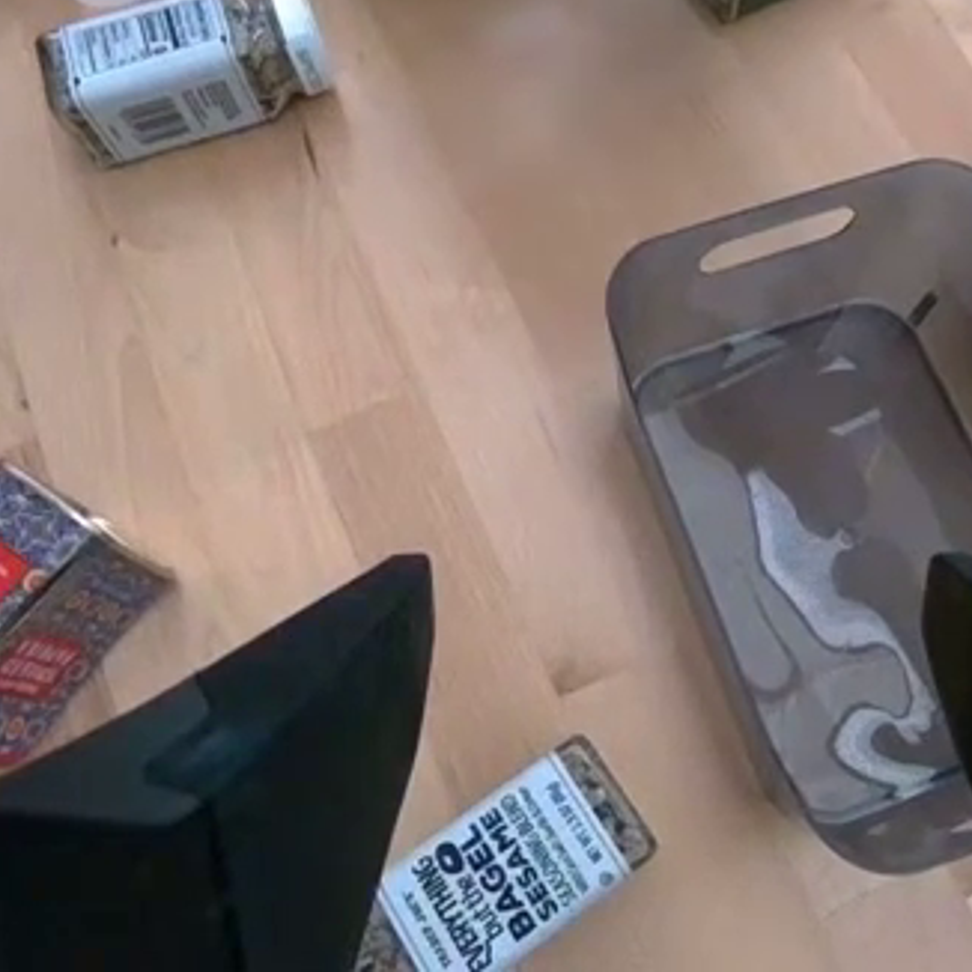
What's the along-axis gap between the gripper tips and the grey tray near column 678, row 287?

Approximately 23.6cm.

